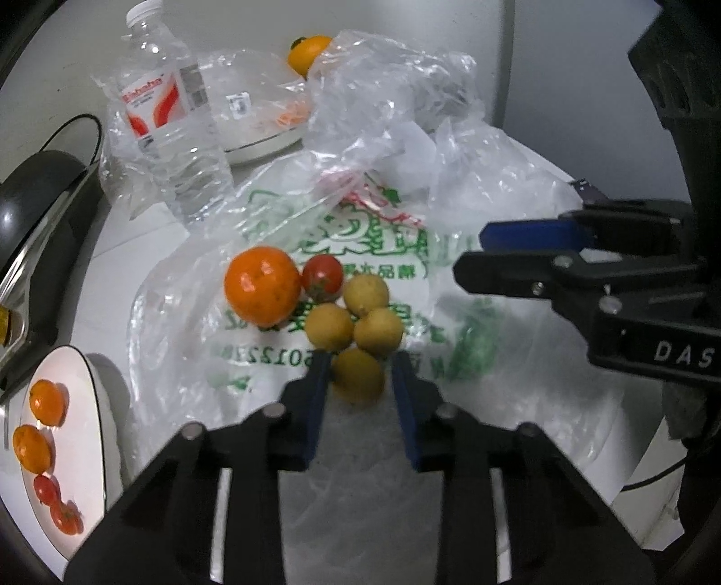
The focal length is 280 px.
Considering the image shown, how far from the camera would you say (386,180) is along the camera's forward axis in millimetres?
178

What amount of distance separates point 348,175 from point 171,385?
16.2 centimetres

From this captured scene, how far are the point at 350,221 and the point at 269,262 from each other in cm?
8.6

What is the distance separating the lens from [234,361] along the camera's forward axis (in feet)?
0.479

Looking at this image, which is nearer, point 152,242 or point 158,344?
point 158,344

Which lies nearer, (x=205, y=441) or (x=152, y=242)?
(x=205, y=441)

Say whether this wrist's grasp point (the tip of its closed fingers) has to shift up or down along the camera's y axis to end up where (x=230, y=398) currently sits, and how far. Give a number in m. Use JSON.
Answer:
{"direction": "down", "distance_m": 0.024}

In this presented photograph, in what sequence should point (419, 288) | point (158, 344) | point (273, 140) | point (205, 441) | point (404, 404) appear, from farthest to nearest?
1. point (273, 140)
2. point (419, 288)
3. point (158, 344)
4. point (404, 404)
5. point (205, 441)

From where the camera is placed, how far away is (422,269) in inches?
6.99

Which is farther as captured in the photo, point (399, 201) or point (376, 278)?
point (399, 201)

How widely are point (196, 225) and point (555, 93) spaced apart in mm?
585

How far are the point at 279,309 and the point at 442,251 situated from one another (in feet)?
0.375

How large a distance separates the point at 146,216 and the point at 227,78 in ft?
0.639

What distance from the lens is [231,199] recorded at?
171mm

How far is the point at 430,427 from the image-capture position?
74mm

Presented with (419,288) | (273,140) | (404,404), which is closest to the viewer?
(404,404)

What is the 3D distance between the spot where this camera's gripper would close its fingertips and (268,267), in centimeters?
6.6

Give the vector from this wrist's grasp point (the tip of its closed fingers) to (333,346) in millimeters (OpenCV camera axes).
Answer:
(-12, -7, 5)

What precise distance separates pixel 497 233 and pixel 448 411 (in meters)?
0.093

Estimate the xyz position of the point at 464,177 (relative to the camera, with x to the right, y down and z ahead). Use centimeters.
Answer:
(8.8, -9.4, 20.2)

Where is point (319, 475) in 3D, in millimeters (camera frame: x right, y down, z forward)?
(-18, 87, 107)

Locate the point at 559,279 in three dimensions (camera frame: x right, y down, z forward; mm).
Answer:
(65, -4, 72)

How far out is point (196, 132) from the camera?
0.528 feet

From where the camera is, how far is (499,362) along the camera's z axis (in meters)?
0.134

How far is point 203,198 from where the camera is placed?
0.202 meters

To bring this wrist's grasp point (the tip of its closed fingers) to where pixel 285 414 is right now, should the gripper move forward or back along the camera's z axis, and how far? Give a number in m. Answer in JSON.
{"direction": "back", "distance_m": 0.056}

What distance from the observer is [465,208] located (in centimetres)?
20.3
